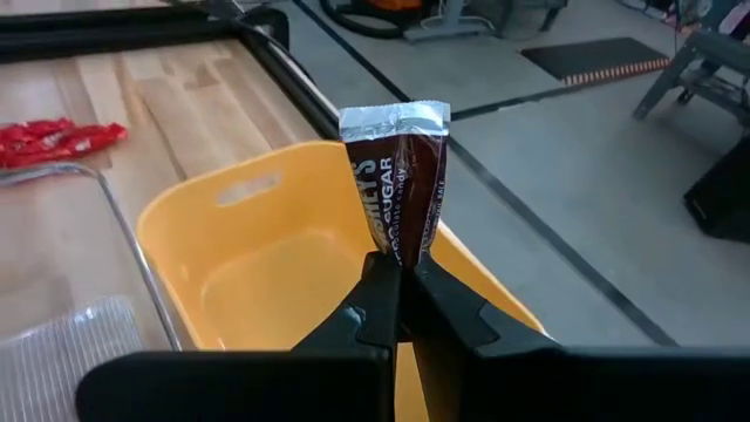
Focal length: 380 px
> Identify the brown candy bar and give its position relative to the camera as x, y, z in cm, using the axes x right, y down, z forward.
[0.7, -0.6, 9.4]
